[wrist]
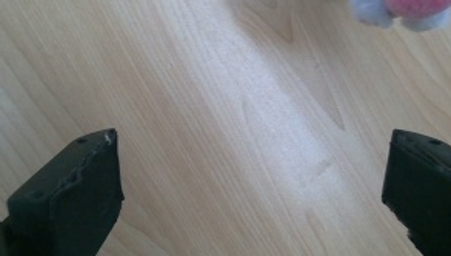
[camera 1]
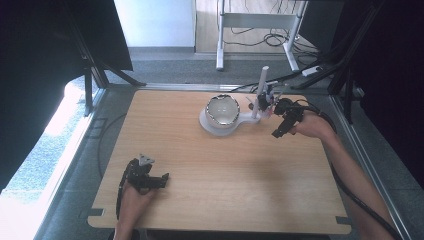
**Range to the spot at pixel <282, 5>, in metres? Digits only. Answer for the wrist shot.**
0.227

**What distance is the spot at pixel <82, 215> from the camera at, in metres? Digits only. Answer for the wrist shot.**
0.073

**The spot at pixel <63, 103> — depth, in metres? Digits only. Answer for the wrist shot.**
0.209

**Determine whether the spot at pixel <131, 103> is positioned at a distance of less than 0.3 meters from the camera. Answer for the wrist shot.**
yes

